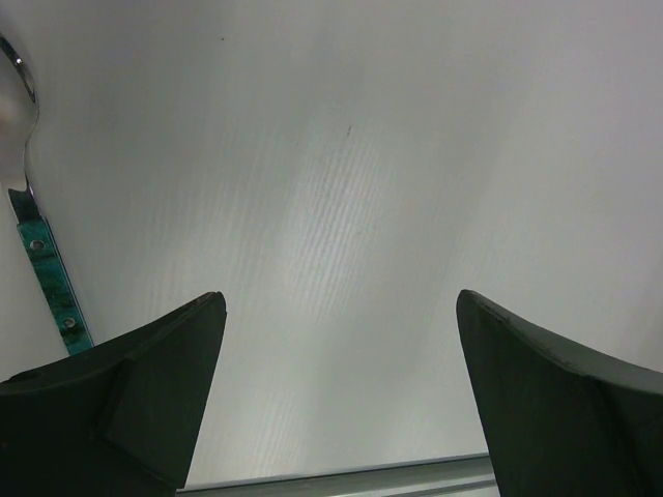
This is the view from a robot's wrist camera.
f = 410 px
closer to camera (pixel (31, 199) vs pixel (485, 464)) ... pixel (31, 199)
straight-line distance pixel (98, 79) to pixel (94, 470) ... 0.184 m
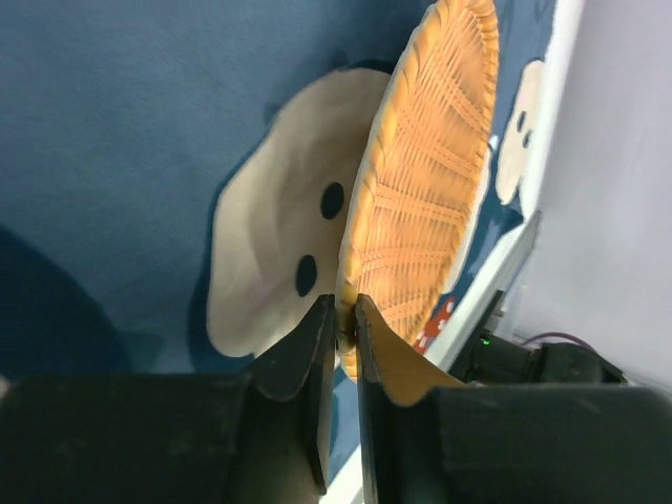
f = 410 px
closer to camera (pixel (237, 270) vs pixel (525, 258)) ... pixel (237, 270)
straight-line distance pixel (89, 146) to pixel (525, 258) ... 0.701 m
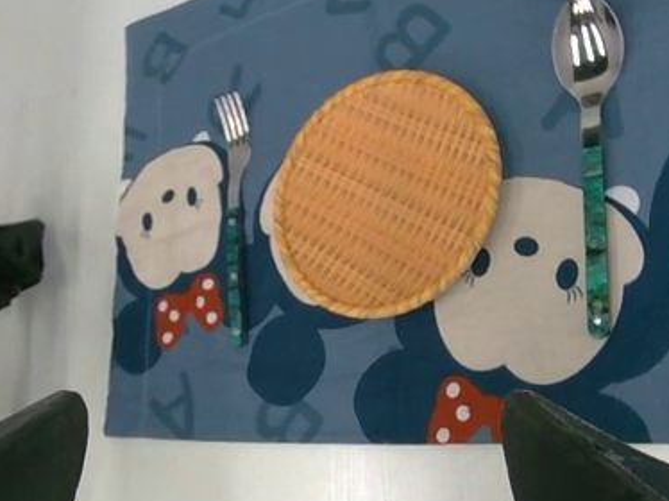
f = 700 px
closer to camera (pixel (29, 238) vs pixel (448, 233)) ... pixel (448, 233)
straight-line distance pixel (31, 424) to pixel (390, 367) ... 0.384 m
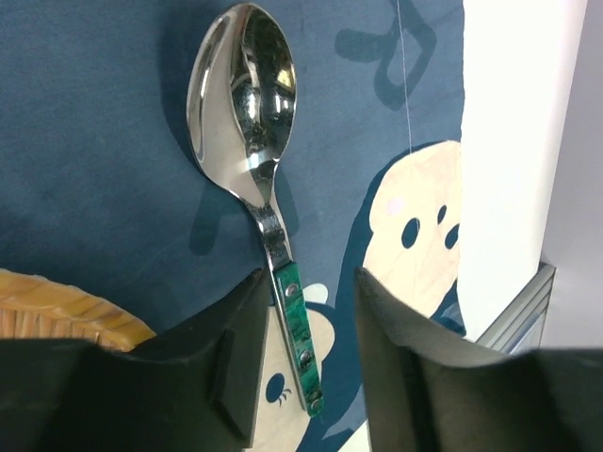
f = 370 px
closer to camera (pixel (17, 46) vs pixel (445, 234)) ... pixel (17, 46)
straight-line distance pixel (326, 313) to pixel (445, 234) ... 0.107 m
